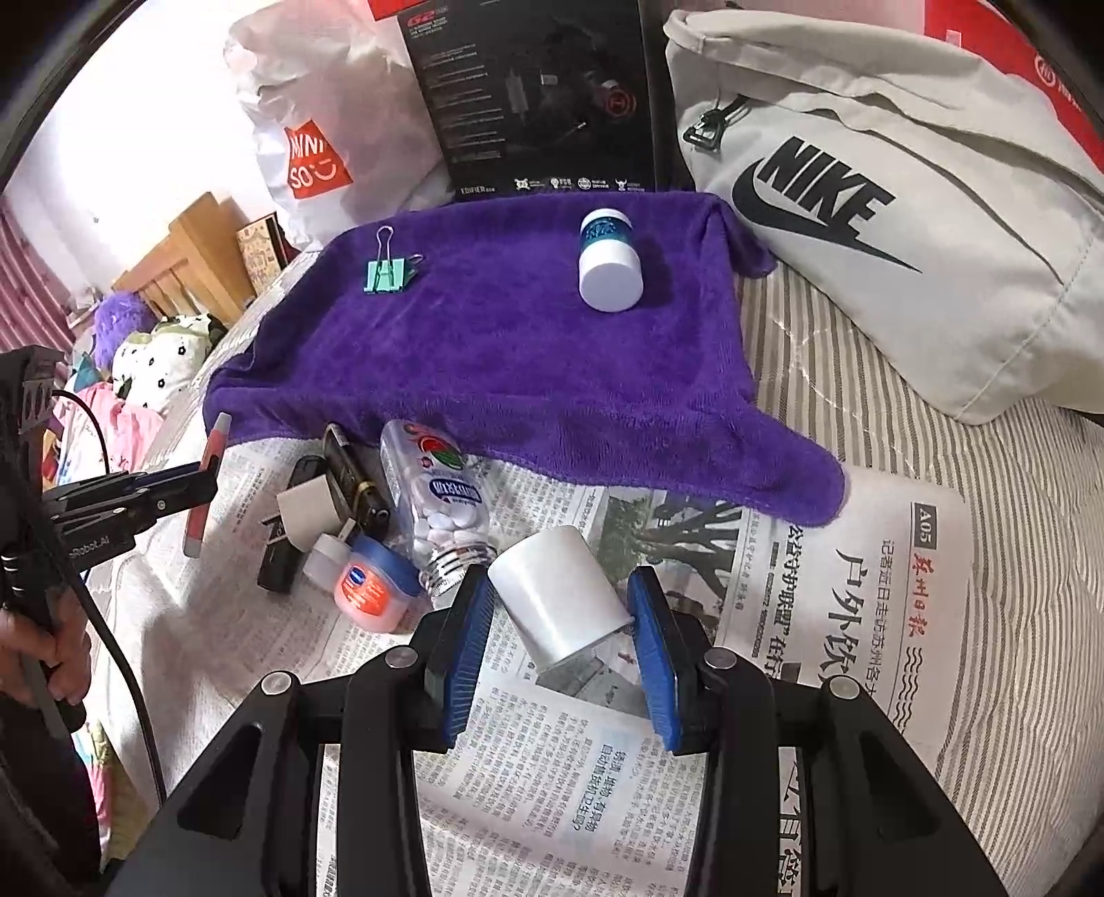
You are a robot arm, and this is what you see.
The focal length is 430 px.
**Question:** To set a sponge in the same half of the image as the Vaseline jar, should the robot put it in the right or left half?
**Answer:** Left

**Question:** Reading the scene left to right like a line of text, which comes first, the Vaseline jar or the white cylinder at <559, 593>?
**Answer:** The Vaseline jar

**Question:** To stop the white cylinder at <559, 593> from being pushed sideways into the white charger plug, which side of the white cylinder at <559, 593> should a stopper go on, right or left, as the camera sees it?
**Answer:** Left

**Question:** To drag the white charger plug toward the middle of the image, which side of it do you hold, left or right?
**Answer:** Right

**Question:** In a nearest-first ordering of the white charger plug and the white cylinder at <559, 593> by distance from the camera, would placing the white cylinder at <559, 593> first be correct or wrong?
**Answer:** Correct

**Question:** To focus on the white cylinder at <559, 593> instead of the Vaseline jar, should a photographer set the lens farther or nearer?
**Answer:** Nearer

